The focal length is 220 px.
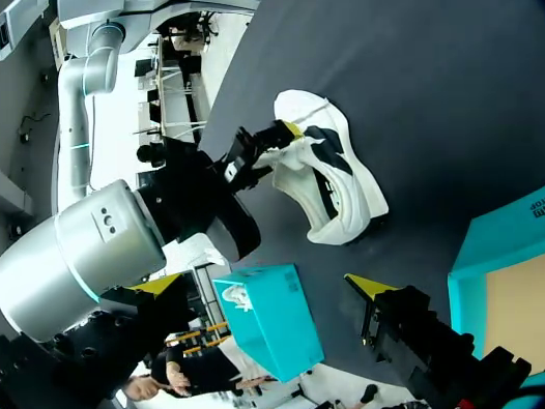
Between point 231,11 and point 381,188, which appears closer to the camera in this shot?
point 381,188

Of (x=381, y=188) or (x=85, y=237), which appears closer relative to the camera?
(x=85, y=237)

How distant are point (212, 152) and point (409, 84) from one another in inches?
32.49

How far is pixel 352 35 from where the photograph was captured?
256mm

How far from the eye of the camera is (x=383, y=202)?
292 millimetres

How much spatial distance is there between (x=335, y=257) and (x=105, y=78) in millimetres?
722

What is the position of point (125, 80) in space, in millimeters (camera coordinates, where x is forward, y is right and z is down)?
(3214, -3009, -2541)

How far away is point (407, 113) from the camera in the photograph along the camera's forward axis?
0.23 meters

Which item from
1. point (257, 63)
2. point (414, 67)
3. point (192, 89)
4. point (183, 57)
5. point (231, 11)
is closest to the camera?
point (414, 67)

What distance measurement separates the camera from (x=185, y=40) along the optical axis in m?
2.50

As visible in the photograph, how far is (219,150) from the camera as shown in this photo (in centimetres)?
83.9

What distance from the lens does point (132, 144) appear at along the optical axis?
10.035 feet

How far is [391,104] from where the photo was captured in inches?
9.81

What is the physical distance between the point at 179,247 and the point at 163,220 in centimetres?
321.3

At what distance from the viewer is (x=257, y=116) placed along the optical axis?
0.54 metres

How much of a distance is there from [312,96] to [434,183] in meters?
0.24

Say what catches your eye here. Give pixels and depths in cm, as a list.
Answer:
- shoe (334,175): 27.8 cm

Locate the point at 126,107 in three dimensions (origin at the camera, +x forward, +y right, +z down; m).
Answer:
(3.134, -2.717, -1.804)
